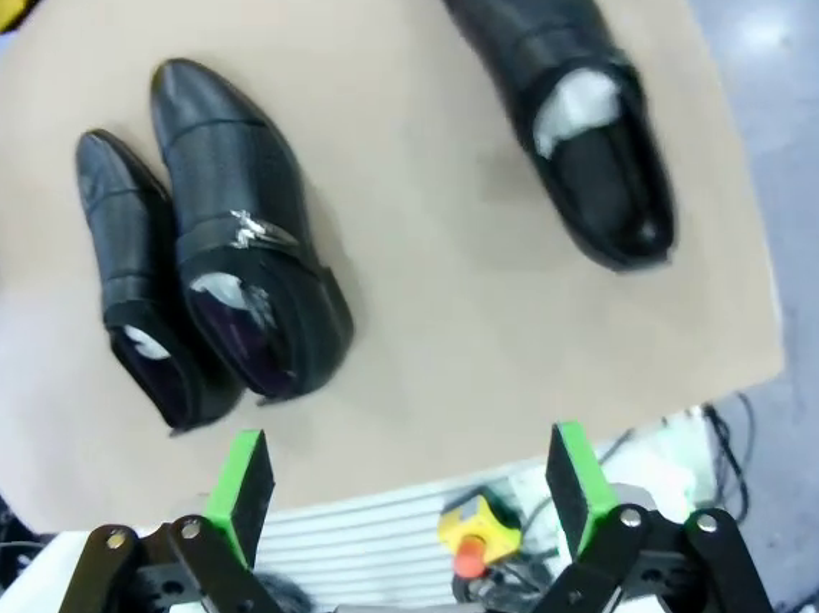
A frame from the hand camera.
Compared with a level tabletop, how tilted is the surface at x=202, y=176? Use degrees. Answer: 27 deg.
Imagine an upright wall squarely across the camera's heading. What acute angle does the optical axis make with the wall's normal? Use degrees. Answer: 64 deg.
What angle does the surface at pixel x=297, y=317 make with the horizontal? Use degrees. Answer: 54 deg.
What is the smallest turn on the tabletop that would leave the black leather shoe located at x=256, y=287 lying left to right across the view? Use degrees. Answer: 66 deg.
